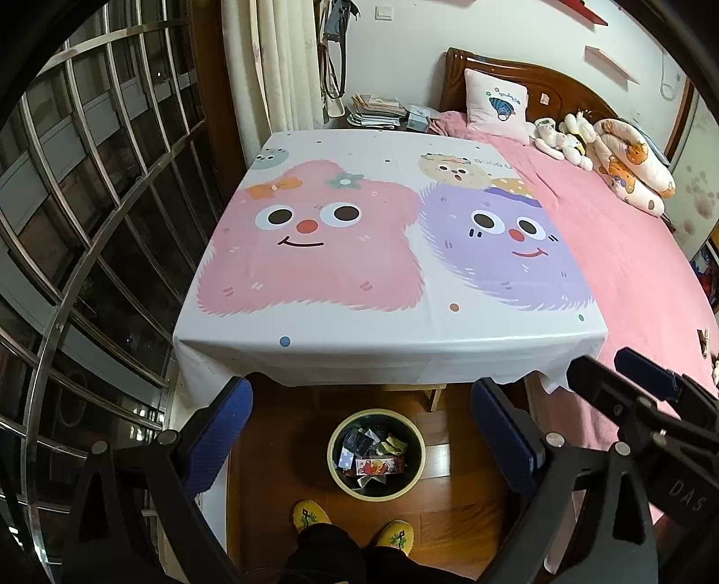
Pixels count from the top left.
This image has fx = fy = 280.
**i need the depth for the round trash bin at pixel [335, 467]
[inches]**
24 inches from the camera.

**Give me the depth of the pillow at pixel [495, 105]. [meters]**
0.98 meters from the camera.

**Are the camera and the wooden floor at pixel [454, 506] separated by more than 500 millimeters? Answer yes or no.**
yes

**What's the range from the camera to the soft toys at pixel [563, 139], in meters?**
Estimated at 1.03 meters.

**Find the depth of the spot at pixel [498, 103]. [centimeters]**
Its depth is about 98 centimeters.

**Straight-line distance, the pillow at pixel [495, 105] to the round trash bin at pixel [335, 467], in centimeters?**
162 centimeters or so.

